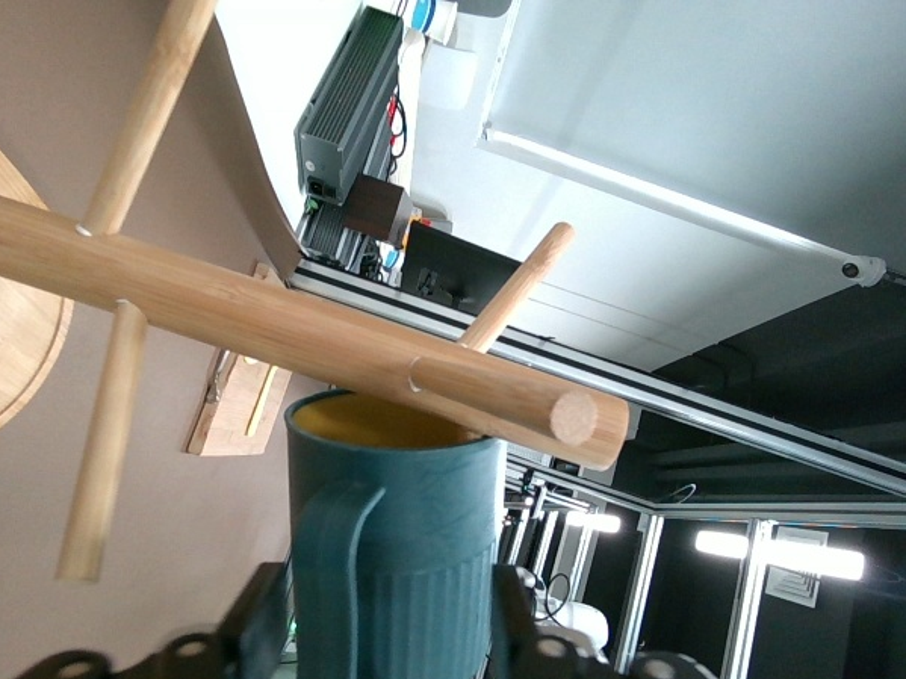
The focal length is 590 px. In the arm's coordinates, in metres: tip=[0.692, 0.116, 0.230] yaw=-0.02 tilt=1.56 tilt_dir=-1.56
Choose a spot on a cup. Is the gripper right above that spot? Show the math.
Cup: at (392, 567)
Where the gripper would land: (389, 591)
Offset right in the image ≈ 0.011 m
Offset up in the image ≈ 0.010 m
Image right, in the arm's axes = (cos(yaw), sin(yaw)) = (cos(-0.02), sin(-0.02)) = (1.000, -0.020)
Image up, in the arm's axes = (-sin(yaw), cos(yaw)) = (0.020, 1.000)
Move = offset right × image right + offset up × image up = 0.011 × (1.000, -0.020) + 0.010 × (0.020, 1.000) = (0.011, 0.010) m
Goal = tip + move = (0.692, 0.116) + (0.011, 0.010) = (0.703, 0.126) m
Length of the move = √(0.011² + 0.010²) = 0.015 m
Lined up (within 0.02 m)? 0.015 < 0.02, so yes
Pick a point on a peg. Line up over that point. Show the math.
Peg: at (511, 288)
Where the gripper would land: (389, 591)
Offset right in the image ≈ 0.098 m
Offset up in the image ≈ -0.053 m, after correcting for the viewing angle (in raw pixels, the point is above the landing spot)
Image right, in the arm's axes = (cos(yaw), sin(yaw)) = (cos(-0.02), sin(-0.02)) = (1.000, -0.020)
Image up, in the arm's axes = (-sin(yaw), cos(yaw)) = (0.020, 1.000)
Move = offset right × image right + offset up × image up = 0.098 × (1.000, -0.020) + (-0.053) × (0.020, 1.000) = (0.097, -0.055) m
Goal = tip + move = (0.692, 0.116) + (0.097, -0.055) = (0.789, 0.061) m
Length of the move = √(0.097² + (-0.055)²) = 0.112 m
Lined up before moving (within 0.02 m)? 0.112 ≥ 0.02, so no
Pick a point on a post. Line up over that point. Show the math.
Post: at (271, 325)
Where the gripper would land: (389, 591)
Offset right in the image ≈ 0.060 m, after correcting for the viewing angle (in raw pixels, the point is left of the landing spot)
Offset up in the image ≈ -0.015 m, after correcting for the viewing angle (in raw pixels, the point is above the landing spot)
Image right, in the arm's axes = (cos(yaw), sin(yaw)) = (cos(-0.02), sin(-0.02)) = (1.000, -0.020)
Image up, in the arm's axes = (-sin(yaw), cos(yaw)) = (0.020, 1.000)
Move = offset right × image right + offset up × image up = 0.060 × (1.000, -0.020) + (-0.015) × (0.020, 1.000) = (0.060, -0.016) m
Goal = tip + move = (0.692, 0.116) + (0.060, -0.016) = (0.752, 0.100) m
Length of the move = √(0.060² + (-0.016)²) = 0.062 m
Lined up before moving (within 0.02 m)? 0.062 ≥ 0.02, so no
